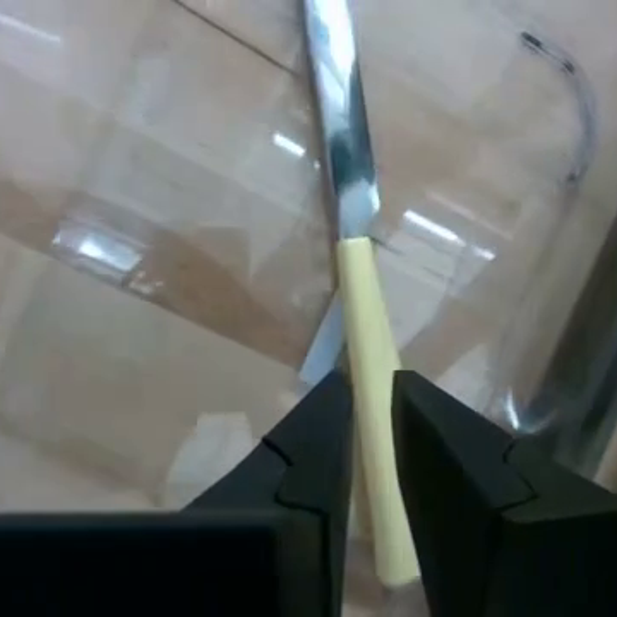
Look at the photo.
[INFO] fingertip offset to the steel blade near (335, 122): Left 1 cm, up 5 cm, forward 9 cm.
[INFO] fingertips to the yellow-handled knife near (362, 309): 7 cm.
